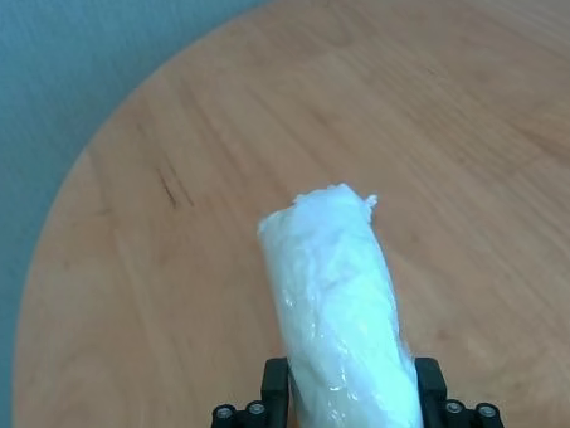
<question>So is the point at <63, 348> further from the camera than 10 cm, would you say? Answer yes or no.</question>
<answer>yes</answer>
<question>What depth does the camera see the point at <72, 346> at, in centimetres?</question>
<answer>22.2</answer>
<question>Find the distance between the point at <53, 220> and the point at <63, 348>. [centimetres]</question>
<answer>8.6</answer>
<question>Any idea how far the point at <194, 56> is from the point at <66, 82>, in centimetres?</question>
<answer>17.6</answer>
